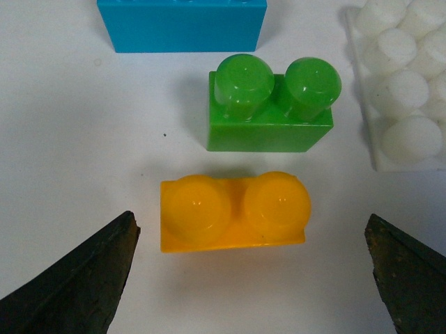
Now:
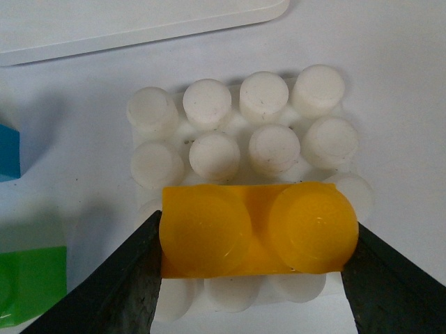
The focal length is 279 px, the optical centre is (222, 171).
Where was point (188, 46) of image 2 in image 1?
out of view
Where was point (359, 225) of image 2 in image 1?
on the gripper
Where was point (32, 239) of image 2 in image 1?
hidden
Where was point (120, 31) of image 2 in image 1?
out of view
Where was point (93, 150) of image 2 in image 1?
[316, 40]
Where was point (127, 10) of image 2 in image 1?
out of view
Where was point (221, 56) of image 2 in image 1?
out of view
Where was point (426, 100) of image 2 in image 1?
out of view
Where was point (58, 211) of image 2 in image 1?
hidden
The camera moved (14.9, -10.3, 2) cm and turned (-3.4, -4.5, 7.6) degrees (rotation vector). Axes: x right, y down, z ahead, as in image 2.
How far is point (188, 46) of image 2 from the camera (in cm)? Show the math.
Match in image 1: out of view, so can't triangulate
Depth ≈ 18.8 cm
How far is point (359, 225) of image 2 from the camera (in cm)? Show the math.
Match in image 1: it moves with the camera, so can't triangulate
Depth ≈ 9.3 cm
